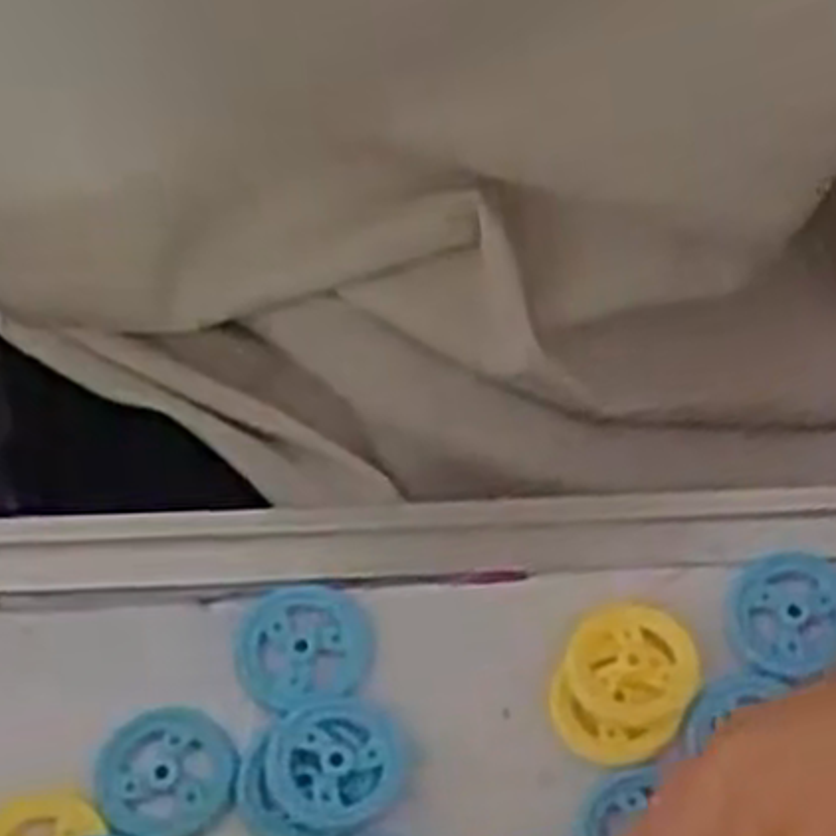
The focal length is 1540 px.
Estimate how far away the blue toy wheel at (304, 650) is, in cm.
34.7
